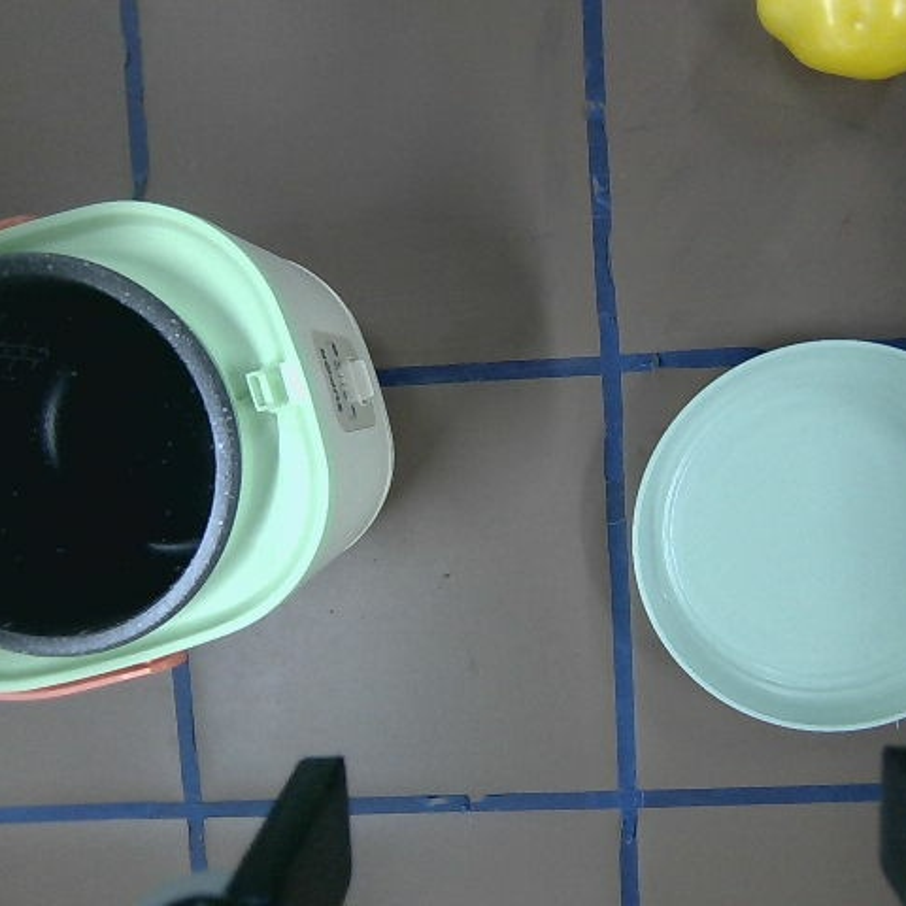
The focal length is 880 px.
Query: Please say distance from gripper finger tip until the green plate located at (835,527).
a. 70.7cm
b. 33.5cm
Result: b.
